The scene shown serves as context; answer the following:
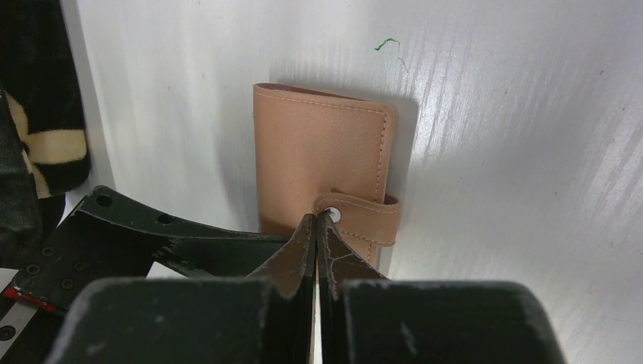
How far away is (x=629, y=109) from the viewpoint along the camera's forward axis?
0.098m

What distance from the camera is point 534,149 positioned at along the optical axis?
0.115 meters

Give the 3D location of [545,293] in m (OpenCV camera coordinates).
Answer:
(0.089, 0.043, 0.127)

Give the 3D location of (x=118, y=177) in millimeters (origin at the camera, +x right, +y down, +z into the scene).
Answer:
(-202, -5, 327)

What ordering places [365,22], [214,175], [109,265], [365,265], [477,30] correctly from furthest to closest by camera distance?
[214,175], [109,265], [365,22], [477,30], [365,265]

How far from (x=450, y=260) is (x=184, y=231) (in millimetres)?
134

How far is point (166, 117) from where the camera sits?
244 millimetres

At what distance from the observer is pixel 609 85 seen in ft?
0.326

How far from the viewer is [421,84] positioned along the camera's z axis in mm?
131

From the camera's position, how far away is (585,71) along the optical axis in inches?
3.99

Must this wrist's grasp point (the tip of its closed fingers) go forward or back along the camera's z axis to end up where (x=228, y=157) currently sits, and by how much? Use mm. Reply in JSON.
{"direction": "forward", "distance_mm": 66}

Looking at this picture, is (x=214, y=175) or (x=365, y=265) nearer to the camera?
(x=365, y=265)

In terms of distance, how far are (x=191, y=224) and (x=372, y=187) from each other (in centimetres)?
10.2

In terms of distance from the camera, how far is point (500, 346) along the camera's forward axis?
0.099 ft

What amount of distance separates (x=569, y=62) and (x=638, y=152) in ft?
0.113

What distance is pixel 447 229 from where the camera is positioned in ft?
0.469

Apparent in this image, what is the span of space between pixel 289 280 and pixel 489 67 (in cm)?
10.1

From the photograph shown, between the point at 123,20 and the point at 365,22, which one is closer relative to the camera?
the point at 365,22

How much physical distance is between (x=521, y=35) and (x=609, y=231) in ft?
0.238

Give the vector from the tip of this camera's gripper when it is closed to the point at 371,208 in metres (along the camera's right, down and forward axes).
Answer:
(0.025, -0.005, -0.002)

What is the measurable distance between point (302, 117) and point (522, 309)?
0.127 meters

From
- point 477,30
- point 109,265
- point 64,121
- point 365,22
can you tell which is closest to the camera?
point 477,30

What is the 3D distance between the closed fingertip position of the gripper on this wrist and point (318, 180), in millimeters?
20

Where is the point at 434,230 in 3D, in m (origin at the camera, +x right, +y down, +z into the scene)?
(0.051, 0.021, 0.147)

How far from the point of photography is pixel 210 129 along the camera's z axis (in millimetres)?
219

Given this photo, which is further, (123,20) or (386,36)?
(123,20)

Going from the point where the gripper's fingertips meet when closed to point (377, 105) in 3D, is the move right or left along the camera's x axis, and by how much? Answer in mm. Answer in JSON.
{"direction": "right", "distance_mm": 25}
